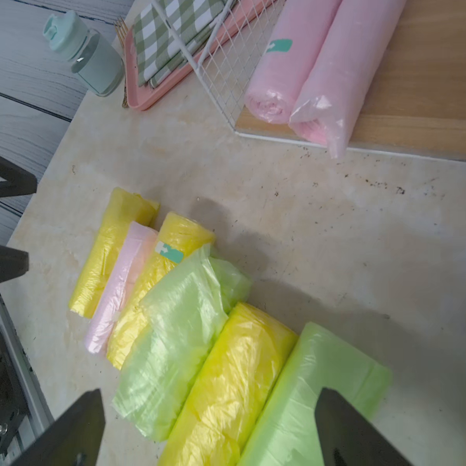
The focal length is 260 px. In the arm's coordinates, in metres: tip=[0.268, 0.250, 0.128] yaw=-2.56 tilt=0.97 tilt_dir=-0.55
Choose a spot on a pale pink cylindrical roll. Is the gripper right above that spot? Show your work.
Pale pink cylindrical roll: pixel (137, 248)
Spot straight below the gripper: (280, 383)
Gap right in the picture ≈ -0.132 m
Gap up in the picture ≈ 0.105 m
Picture right, in the arm's axes = (cos(yaw), sin(yaw)) = (cos(-2.56), sin(-2.56)) = (-0.836, -0.549)
Picture up, in the arm's axes = (-sin(yaw), cos(yaw)) = (0.549, -0.836)
Move = gap right * picture right + gap up * picture up = -0.132 * (-0.836, -0.549) + 0.105 * (0.549, -0.836) = (0.168, -0.015) m
New position = tip + move = (0.268, 0.250) + (0.168, -0.015) = (0.436, 0.235) m
Length of the move = sqrt(0.168^2 + (-0.015)^2) = 0.169 m
Lined up (within 0.02 m)? 0.169 >= 0.02, so no
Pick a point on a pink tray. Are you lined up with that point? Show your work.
Pink tray: pixel (143, 96)
Spot straight below the gripper: (280, 383)
Gap right in the picture ≈ -0.193 m
Gap up in the picture ≈ 0.362 m
Picture right, in the arm's axes = (cos(yaw), sin(yaw)) = (cos(-2.56), sin(-2.56)) = (-0.836, -0.549)
Picture up, in the arm's axes = (-sin(yaw), cos(yaw)) = (0.549, -0.836)
Move = gap right * picture right + gap up * picture up = -0.193 * (-0.836, -0.549) + 0.362 * (0.549, -0.836) = (0.360, -0.197) m
New position = tip + move = (0.268, 0.250) + (0.360, -0.197) = (0.628, 0.053) m
Length of the move = sqrt(0.360^2 + (-0.197)^2) = 0.410 m
Lined up (within 0.02 m)? 0.410 >= 0.02, so no
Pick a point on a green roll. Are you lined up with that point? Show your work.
Green roll: pixel (326, 363)
Spot straight below the gripper: (280, 383)
Gap right in the picture ≈ 0.027 m
Gap up in the picture ≈ 0.011 m
Picture right, in the arm's axes = (cos(yaw), sin(yaw)) = (cos(-2.56), sin(-2.56)) = (-0.836, -0.549)
Picture up, in the arm's axes = (-sin(yaw), cos(yaw)) = (0.549, -0.836)
Move = gap right * picture right + gap up * picture up = 0.027 * (-0.836, -0.549) + 0.011 * (0.549, -0.836) = (-0.017, -0.024) m
New position = tip + move = (0.268, 0.250) + (-0.017, -0.024) = (0.251, 0.226) m
Length of the move = sqrt((-0.017)^2 + (-0.024)^2) = 0.029 m
Lined up (within 0.02 m)? 0.029 >= 0.02, so no
